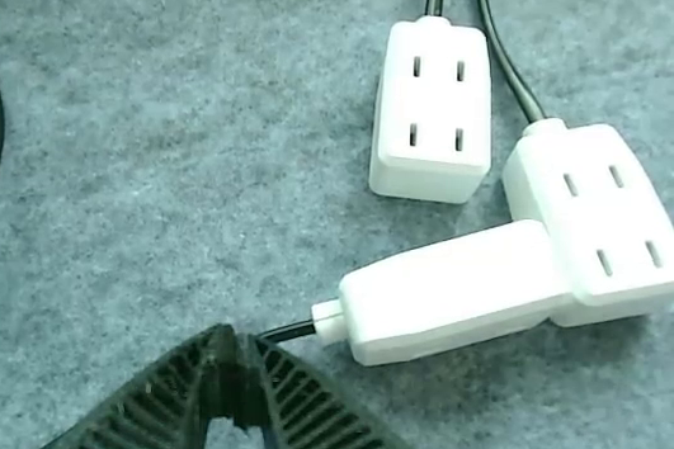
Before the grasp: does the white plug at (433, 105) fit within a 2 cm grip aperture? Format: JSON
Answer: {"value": false}
